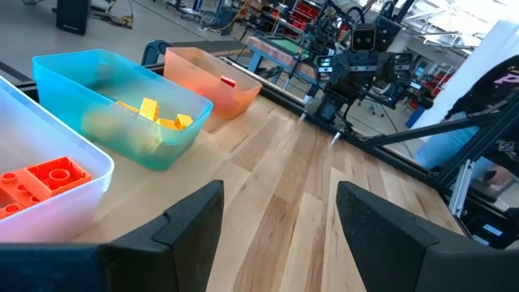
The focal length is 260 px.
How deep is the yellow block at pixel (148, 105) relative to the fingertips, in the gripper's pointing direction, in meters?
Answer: Looks like 0.265 m.
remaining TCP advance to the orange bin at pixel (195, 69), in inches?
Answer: Still 16.6 in.
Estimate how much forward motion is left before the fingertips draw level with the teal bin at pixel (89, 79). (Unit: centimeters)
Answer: 29.3 cm from the fingertips.
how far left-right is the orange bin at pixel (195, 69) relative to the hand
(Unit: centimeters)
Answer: About 13.6 cm left.
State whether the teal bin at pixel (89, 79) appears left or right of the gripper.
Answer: The answer is left.
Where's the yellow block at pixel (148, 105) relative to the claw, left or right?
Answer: I'd say left.
